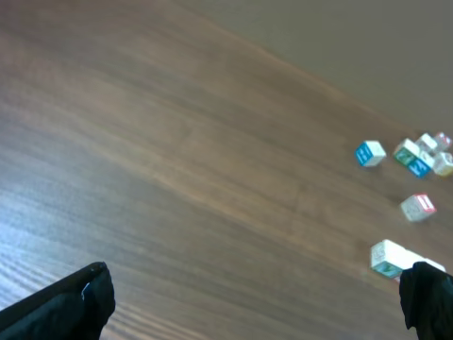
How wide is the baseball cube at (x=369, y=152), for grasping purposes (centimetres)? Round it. ~4 centimetres
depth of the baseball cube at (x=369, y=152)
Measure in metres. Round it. ~0.49 metres
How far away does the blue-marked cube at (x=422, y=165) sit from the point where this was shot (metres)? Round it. ~0.53 metres
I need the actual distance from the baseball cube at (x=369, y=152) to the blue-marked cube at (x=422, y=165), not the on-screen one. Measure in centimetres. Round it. ~12 centimetres
